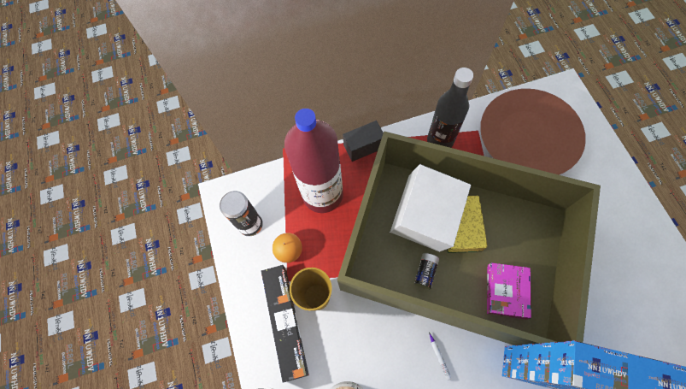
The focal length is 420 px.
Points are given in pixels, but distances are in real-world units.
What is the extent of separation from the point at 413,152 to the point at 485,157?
0.137m

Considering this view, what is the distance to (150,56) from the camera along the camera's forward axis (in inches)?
82.97

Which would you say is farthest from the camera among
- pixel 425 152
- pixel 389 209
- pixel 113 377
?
pixel 113 377

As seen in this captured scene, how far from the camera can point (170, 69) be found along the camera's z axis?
98.5cm

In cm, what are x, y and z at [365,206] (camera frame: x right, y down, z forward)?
(4.0, 2.2, 76.7)

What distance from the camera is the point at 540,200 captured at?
864 millimetres

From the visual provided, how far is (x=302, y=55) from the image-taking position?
1.084 metres

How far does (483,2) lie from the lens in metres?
1.122

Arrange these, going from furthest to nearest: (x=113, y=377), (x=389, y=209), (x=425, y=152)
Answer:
(x=113, y=377) → (x=389, y=209) → (x=425, y=152)

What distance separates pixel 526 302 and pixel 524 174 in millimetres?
235

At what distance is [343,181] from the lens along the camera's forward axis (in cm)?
91.7

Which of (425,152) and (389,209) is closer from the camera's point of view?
(425,152)

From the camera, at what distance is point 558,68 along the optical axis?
1.985 metres

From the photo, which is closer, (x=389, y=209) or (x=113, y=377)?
(x=389, y=209)

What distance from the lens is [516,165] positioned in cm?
78.5

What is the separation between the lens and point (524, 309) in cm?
78.1

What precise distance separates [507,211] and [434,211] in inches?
8.08

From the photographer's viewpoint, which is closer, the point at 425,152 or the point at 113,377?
the point at 425,152

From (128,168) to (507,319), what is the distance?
1710mm

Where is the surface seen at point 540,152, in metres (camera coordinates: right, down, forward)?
(0.426, -0.090, 0.919)

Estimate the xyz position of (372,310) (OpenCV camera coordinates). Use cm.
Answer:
(5.8, 22.4, 81.8)

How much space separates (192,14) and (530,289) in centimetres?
86.0

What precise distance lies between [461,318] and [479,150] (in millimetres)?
397
